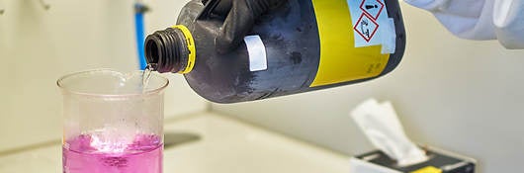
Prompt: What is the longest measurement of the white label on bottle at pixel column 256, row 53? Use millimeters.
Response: It comes to about 36 mm.

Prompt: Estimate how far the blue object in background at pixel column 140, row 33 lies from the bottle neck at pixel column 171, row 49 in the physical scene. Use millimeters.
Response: Roughly 637 mm in a straight line.

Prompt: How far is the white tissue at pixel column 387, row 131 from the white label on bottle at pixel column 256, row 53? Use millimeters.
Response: Straight line: 411 mm.

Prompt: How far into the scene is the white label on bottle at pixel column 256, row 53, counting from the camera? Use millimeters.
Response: 1021 mm or so.

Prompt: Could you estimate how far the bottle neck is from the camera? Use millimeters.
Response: Approximately 996 mm.

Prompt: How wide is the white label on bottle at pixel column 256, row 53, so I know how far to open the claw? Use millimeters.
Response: Looks like 17 mm.

